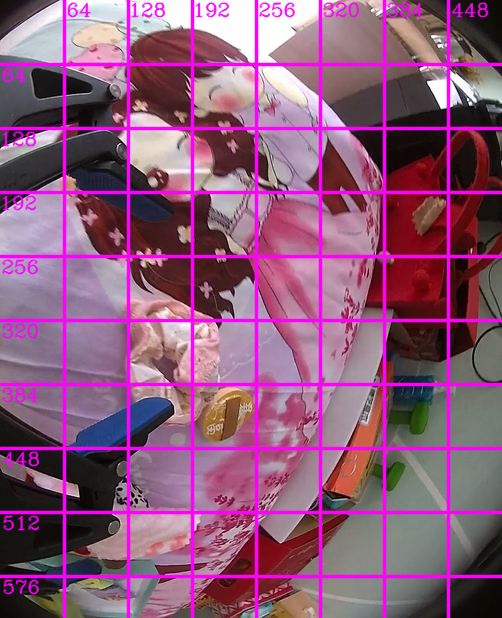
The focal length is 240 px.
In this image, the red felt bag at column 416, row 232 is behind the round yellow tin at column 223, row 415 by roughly 4.1 inches.
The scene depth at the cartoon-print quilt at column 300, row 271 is 8.8 inches.
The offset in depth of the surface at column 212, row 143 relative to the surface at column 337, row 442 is -4.1 inches.
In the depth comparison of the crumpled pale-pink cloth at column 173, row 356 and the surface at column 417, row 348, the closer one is the crumpled pale-pink cloth at column 173, row 356.
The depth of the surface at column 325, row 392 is 10.6 inches.
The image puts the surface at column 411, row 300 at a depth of 9.7 inches.
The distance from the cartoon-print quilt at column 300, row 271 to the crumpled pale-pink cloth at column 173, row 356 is 5.9 inches.
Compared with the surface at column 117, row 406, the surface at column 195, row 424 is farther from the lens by 1.4 inches.
